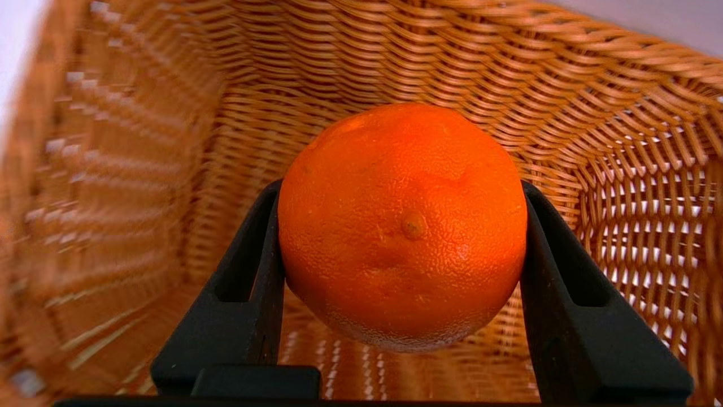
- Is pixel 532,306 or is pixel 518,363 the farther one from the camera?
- pixel 518,363
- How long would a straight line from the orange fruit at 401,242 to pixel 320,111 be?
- 0.154 metres
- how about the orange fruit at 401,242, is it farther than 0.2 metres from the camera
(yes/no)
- no
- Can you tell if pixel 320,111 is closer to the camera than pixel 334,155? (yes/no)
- no
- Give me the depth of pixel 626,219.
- 0.204 metres
